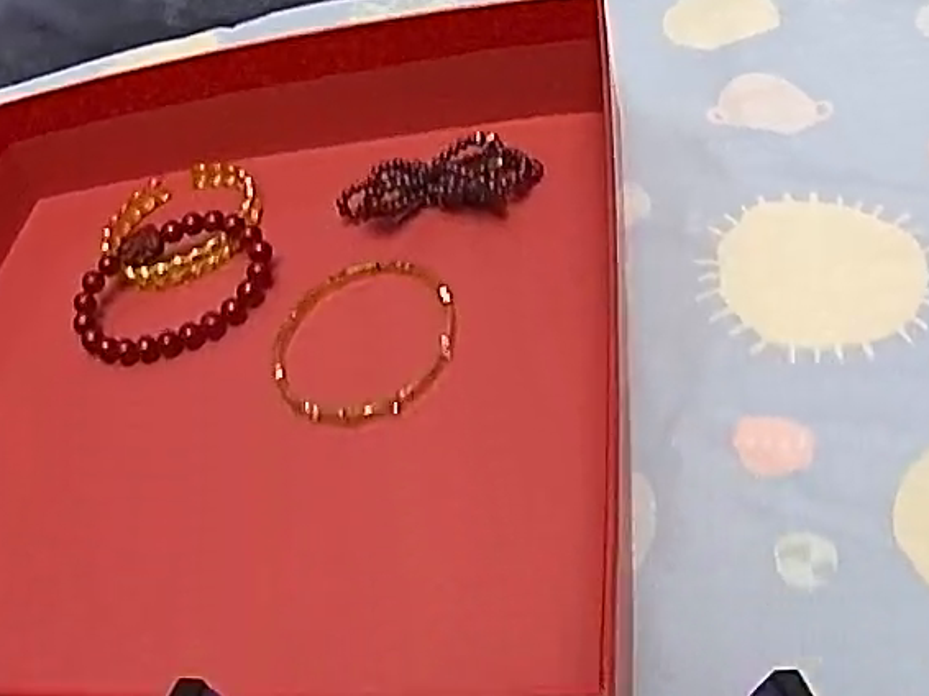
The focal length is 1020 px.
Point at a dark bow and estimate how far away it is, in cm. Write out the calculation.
Position in the image: (440, 186)
Opposite edges: (341, 192), (543, 165)
Size in the image = sqrt((543 - 341)**2 + (192 - 165)**2) = 204 px
Actual size ~ 6.6 cm
Distance from the camera = focal length * actual size / size in the image = 1020 * 6.6 / 204 = 33.0 cm
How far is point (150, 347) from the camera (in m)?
0.305
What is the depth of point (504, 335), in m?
0.284
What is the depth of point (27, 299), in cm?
34.3
